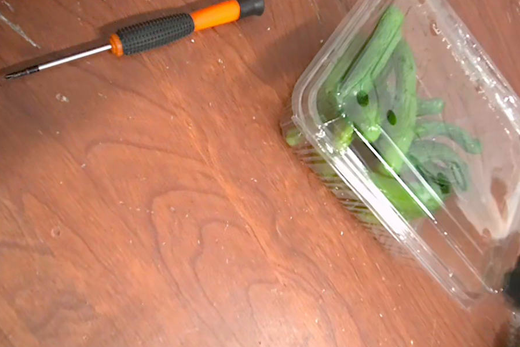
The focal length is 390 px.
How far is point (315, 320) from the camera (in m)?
0.248
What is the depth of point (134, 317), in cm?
19.7
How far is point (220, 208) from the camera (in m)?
0.226
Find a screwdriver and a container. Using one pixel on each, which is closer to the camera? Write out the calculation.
Screwdriver: at (138, 38), depth ~ 20.4 cm
Container: at (420, 139), depth ~ 26.8 cm
Depths: 20.4 < 26.8
Closer to the camera: screwdriver
